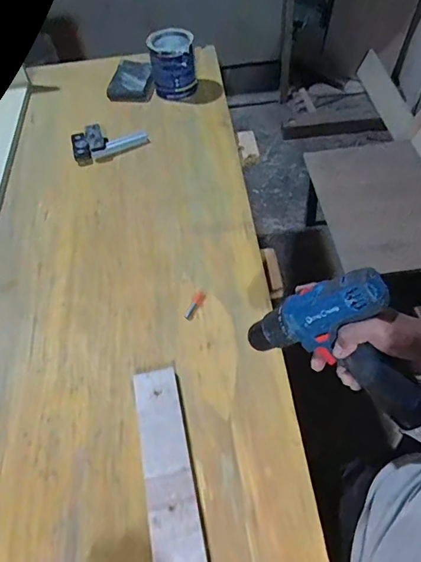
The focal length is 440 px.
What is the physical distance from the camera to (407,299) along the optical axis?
1335 mm

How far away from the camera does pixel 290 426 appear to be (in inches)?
23.72

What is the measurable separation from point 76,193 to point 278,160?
1448 millimetres

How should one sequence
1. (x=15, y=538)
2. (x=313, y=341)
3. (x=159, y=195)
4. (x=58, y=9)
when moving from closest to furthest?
(x=313, y=341)
(x=15, y=538)
(x=159, y=195)
(x=58, y=9)

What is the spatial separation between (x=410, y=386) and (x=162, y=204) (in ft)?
1.899

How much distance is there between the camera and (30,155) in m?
1.019

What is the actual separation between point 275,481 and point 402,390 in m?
0.213

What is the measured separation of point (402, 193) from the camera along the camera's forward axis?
1.429m

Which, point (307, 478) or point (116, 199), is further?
point (116, 199)

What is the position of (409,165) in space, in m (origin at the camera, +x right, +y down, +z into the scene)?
(0.680, -0.395, 1.487)

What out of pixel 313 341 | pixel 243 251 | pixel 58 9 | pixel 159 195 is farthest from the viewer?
pixel 58 9

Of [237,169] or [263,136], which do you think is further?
[263,136]

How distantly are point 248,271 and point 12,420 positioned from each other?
0.436 meters

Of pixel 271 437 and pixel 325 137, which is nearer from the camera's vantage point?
pixel 271 437

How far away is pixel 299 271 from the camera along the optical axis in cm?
178.4

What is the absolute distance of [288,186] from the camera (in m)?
1.945

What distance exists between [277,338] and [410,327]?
0.481ft

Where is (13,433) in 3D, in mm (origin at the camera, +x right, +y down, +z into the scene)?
(-278, 215, 615)

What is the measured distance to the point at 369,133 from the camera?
2142mm

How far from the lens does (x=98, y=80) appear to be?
3.807ft

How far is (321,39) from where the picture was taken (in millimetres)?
2319

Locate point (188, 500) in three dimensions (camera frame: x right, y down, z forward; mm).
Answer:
(-27, 272, 541)

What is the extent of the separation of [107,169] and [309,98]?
5.987 ft
